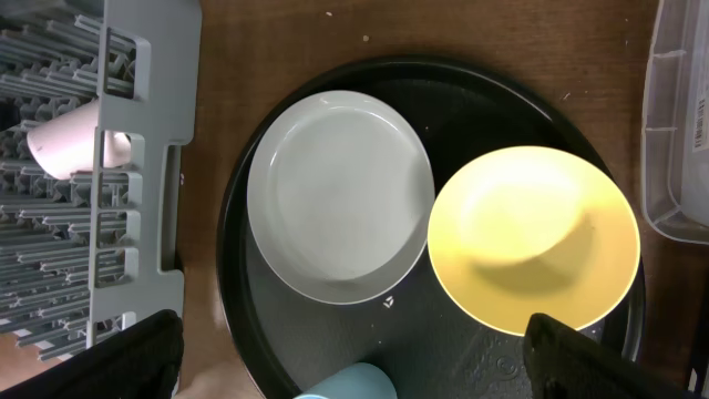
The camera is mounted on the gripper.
Q1. What's the camera depth reading for the spot at pixel 420,70?
A1. 29.2 centimetres

Q2. What's the camera depth reading for the spot at pixel 674,295?
A2. 23.0 centimetres

Q3. What's the camera depth reading for the spot at pixel 623,154?
A3. 24.2 centimetres

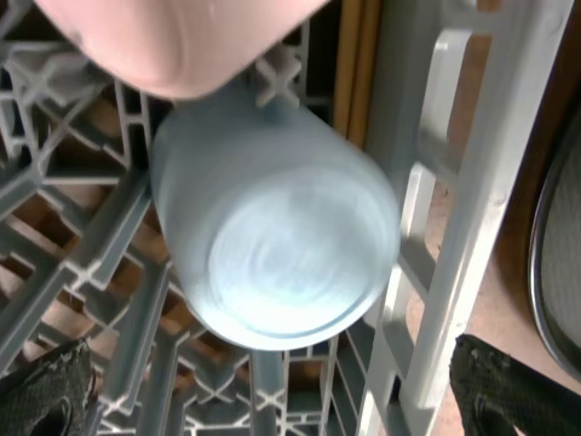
Q4. What's the camera depth reading for the spot at pixel 63,182?
A4. 16.9 centimetres

Q5. What's the camera depth reading for the spot at pixel 127,189?
A5. 15.0 centimetres

Q6. What's the camera depth reading for the spot at pixel 263,84?
A6. 9.1 centimetres

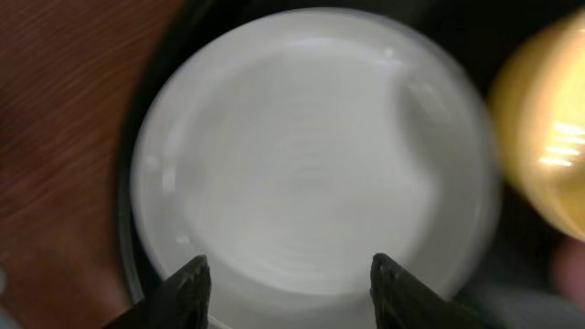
Q7. What's the camera depth reading for the spot at pixel 136,47?
A7. 16.1 centimetres

Q8. What's the camera depth reading for the spot at pixel 96,126?
A8. 17.1 centimetres

Q9. What's the camera depth reading for the spot at pixel 324,25?
A9. 15.4 centimetres

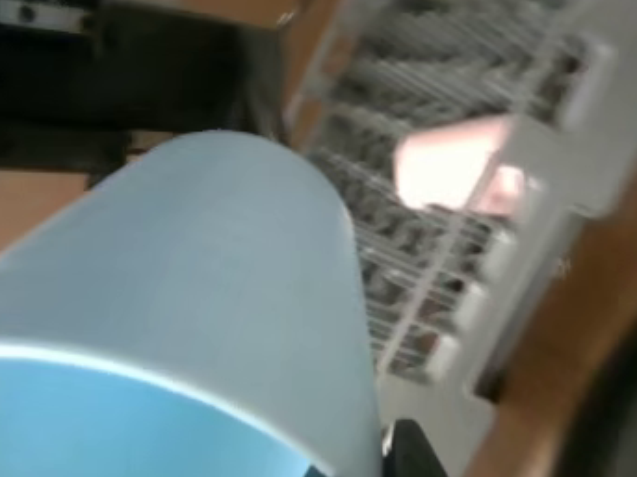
Q10. What's the camera depth reading for the spot at pixel 283,177?
A10. 11.9 centimetres

Q11. What's the camera depth reading for the spot at pixel 116,45?
A11. 23.5 centimetres

Q12. What's the camera depth reading for the spot at pixel 227,82?
A12. 25.4 centimetres

